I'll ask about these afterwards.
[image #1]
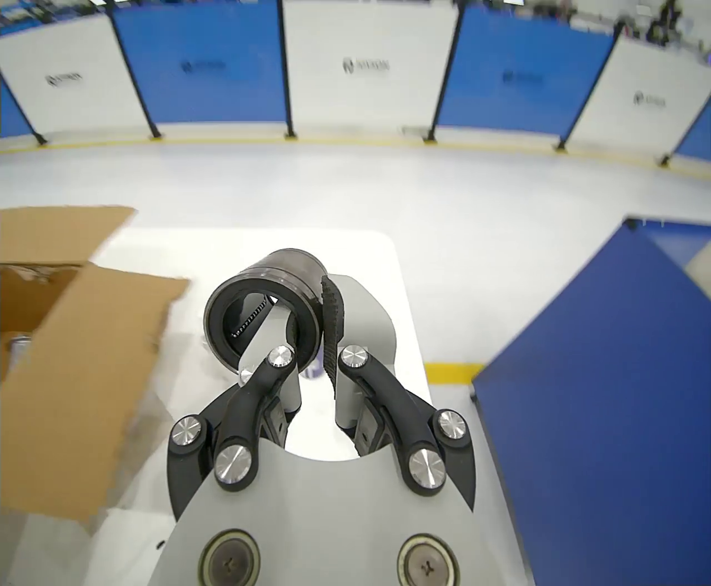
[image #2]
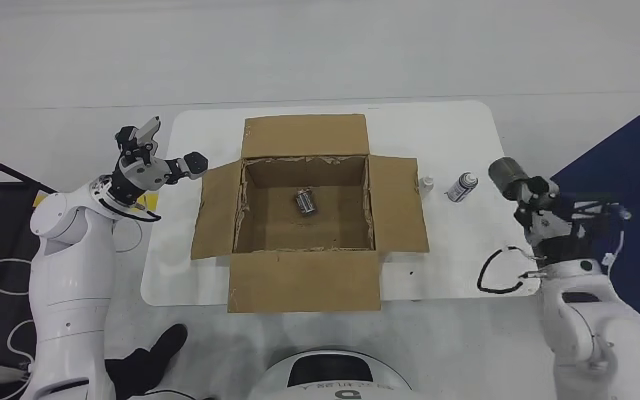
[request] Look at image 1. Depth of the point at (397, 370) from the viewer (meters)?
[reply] 0.39 m
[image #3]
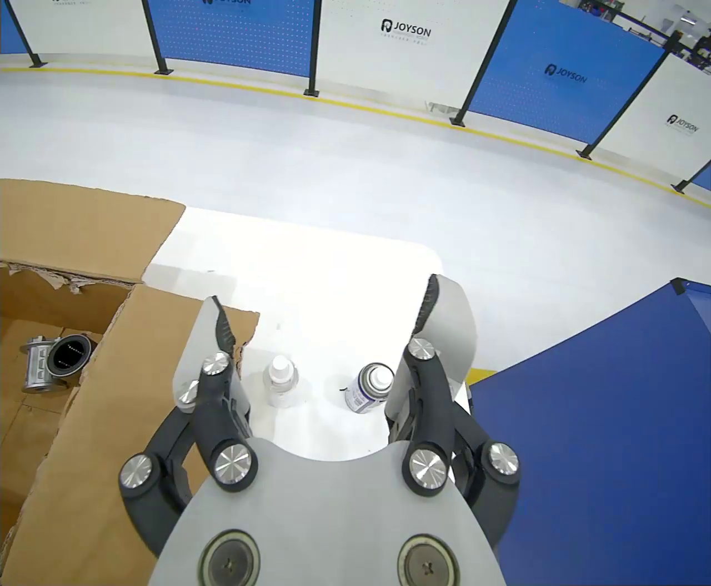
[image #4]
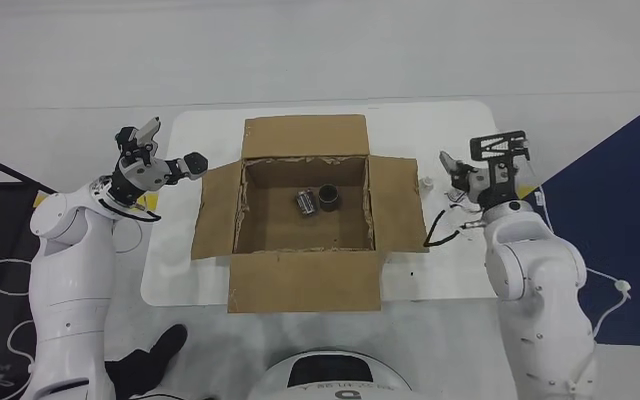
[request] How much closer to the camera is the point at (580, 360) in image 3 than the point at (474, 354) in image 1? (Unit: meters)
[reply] 0.53 m
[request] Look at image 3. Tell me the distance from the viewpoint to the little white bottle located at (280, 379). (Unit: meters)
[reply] 0.36 m
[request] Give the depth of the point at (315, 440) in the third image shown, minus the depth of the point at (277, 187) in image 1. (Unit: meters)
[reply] -1.69 m
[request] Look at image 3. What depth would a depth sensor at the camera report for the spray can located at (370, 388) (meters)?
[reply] 0.30 m
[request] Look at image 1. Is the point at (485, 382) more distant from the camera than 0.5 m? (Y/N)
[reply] Y
